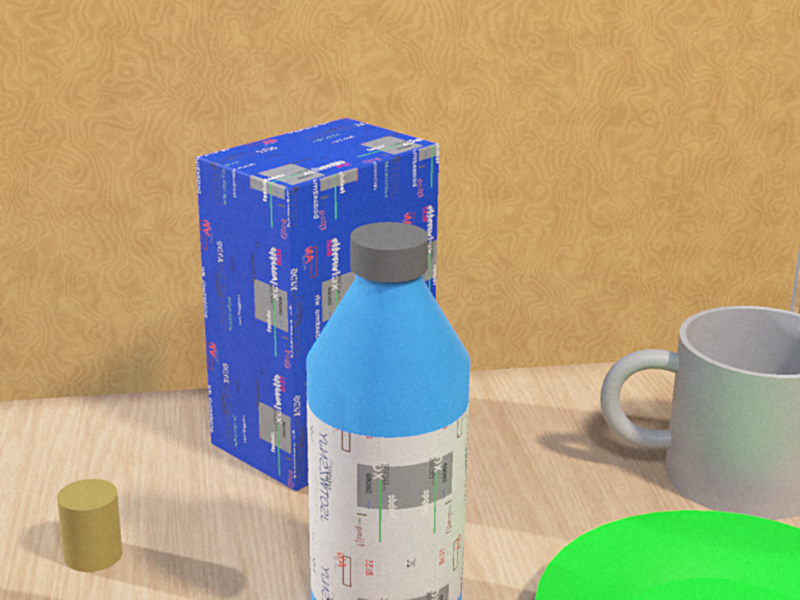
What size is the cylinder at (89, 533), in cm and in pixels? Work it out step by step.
True size ≈ 4.2 cm
Opposite edges: (85, 479), (93, 571)
Apparent size = √((93 - 85)² + (571 - 479)²) = 92 px
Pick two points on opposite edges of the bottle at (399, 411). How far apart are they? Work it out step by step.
True size ≈ 6.4 cm
Opposite edges: (307, 411), (468, 411)
Apparent size = 468 - 307 = 161 px
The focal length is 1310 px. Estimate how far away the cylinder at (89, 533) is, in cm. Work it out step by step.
Distance = focal length · true size / apparent size = 1310 · 4.2 / 92 = 59.8 cm
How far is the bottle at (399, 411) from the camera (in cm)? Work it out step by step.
Distance = focal length · true size / apparent size = 1310 · 6.4 / 161 = 52.1 cm
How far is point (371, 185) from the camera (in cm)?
63.4
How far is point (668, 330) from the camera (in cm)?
95.3
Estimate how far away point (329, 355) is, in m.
0.51
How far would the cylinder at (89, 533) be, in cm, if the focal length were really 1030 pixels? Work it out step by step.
Distance = focal length · true size / apparent size = 1030 · 4.2 / 92 = 47.0 cm
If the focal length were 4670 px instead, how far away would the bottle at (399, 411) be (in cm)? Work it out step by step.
Distance = focal length · true size / apparent size = 4670 · 6.4 / 161 = 185.6 cm
